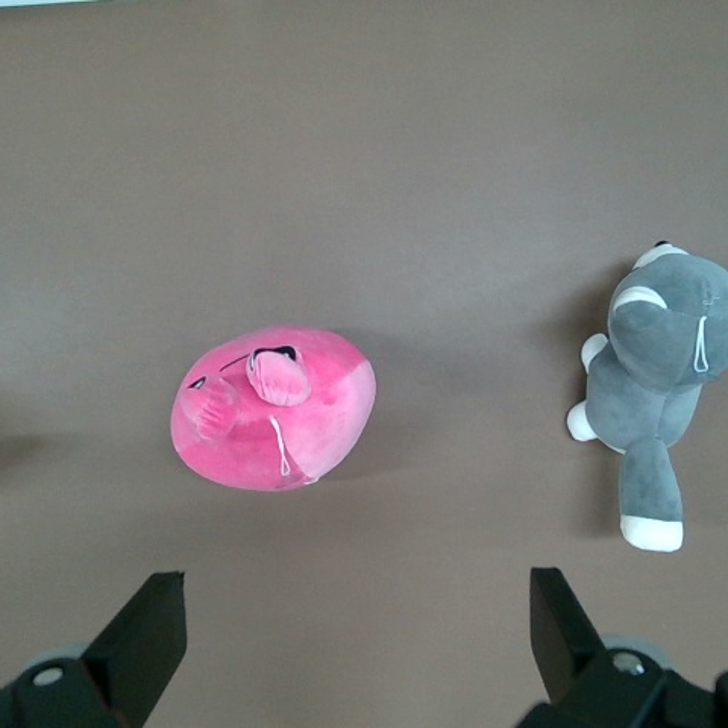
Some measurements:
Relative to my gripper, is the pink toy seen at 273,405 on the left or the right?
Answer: Left.
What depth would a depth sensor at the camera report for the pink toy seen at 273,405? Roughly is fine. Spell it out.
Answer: Four hundred sixty-two millimetres.
